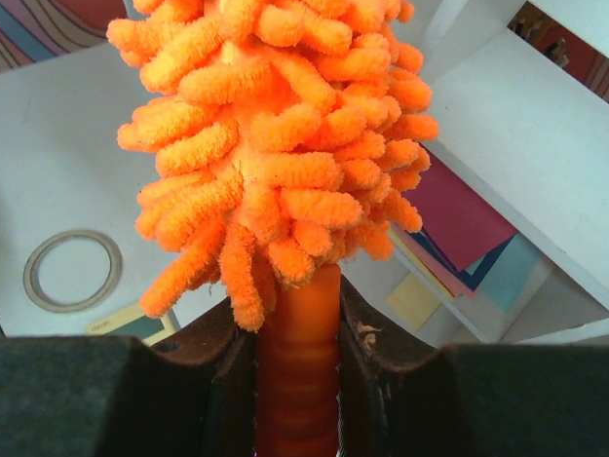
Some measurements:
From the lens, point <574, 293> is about 29.4cm away.
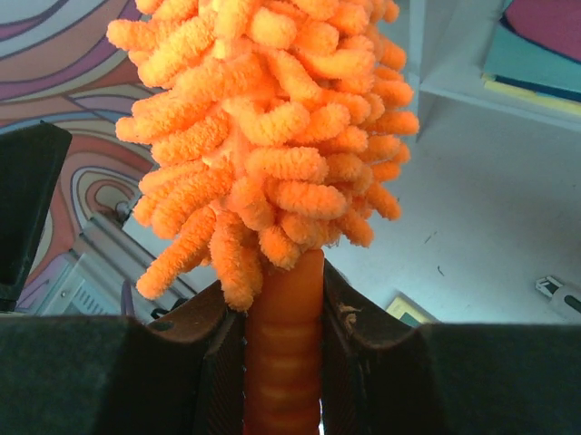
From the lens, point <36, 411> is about 3.0cm away.
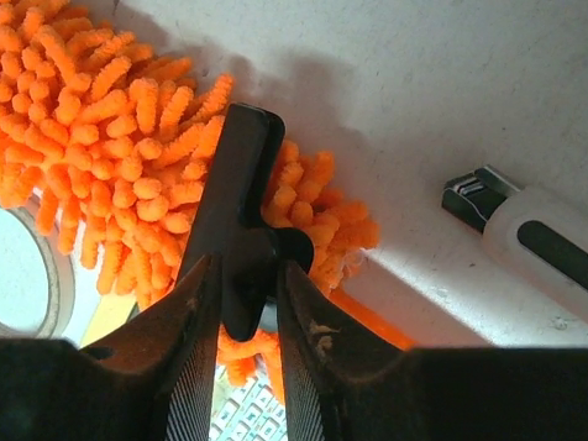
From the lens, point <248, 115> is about 15.7cm away.
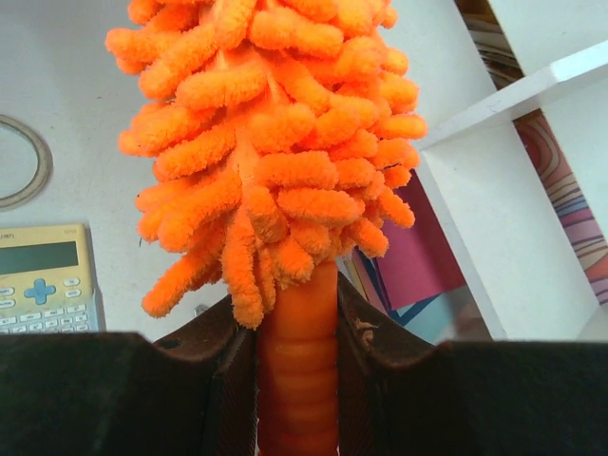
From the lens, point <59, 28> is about 40.0cm away.
